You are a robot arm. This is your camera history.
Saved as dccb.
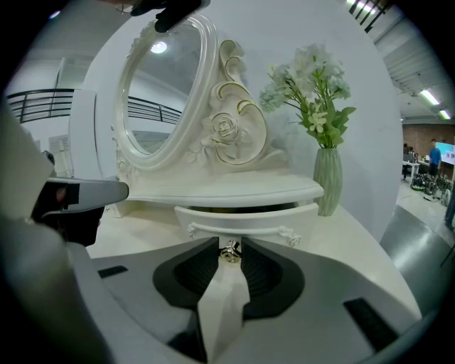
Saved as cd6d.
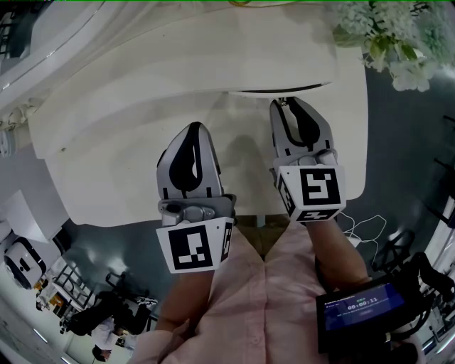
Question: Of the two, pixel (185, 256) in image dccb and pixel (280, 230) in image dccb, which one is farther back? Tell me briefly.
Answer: Pixel (280, 230) in image dccb is more distant.

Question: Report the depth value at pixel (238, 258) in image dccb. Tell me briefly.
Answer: Somewhere near 9.6 centimetres.

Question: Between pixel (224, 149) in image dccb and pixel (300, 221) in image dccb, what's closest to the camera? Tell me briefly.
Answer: Pixel (300, 221) in image dccb is in front.

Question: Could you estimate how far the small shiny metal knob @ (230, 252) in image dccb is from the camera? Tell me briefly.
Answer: 9.6 centimetres or so.

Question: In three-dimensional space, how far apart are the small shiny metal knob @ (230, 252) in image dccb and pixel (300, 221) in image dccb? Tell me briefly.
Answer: It's about 7.9 centimetres.

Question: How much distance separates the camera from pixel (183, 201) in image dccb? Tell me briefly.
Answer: Pixel (183, 201) in image dccb sits about 13.1 centimetres away.

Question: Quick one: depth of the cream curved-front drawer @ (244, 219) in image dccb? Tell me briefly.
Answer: The depth is 9.9 centimetres.

